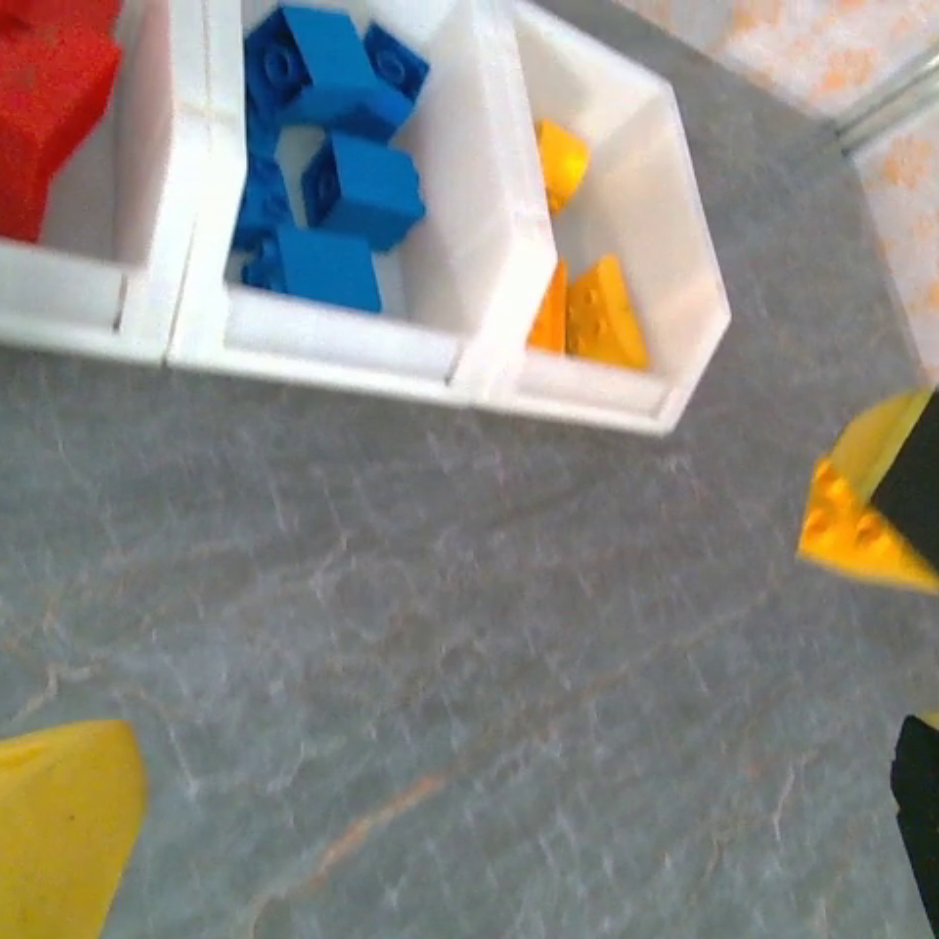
Relative to my fingers, the containers located at (337,333) are on my left.
Ignoring sideways offset, the containers located at (337,333) are ahead of the fingertips along the tool axis by 196 millimeters.
